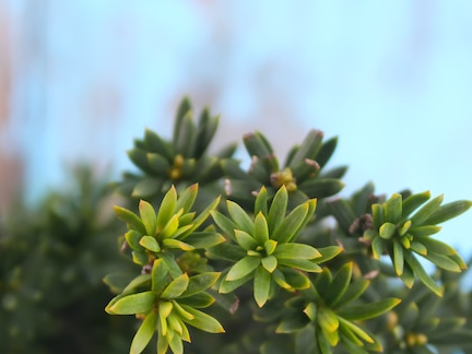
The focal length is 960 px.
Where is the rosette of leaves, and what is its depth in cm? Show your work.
Location: (268, 246)
Edge pixels: (211, 247), (340, 248)
Size in the image = √((340 − 211)² + (248 − 247)²) = 129 px
Actual size ≈ 3.0 cm
Depth = focal length × actual size / size in the image = 960 × 3.0 / 129 = 22.3 cm
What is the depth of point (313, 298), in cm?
23.9
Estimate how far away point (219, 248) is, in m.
0.23
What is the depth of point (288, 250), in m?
0.22
